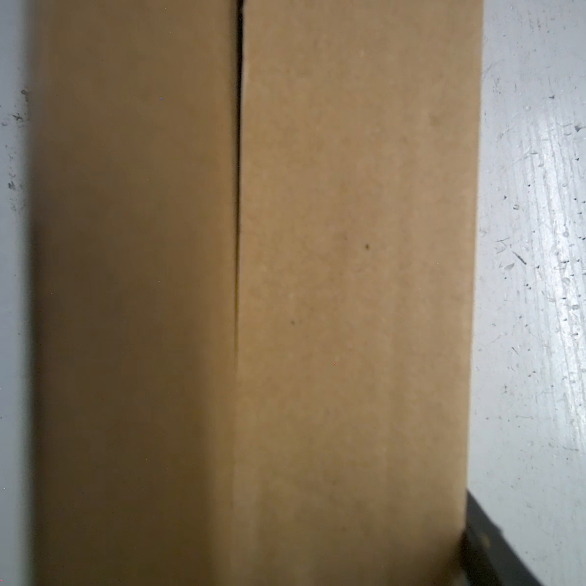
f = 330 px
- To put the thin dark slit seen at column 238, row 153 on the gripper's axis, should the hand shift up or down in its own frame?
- It's up.
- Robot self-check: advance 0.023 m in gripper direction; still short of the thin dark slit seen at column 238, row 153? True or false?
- False
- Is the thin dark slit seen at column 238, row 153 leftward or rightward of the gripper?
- Hmm, left.
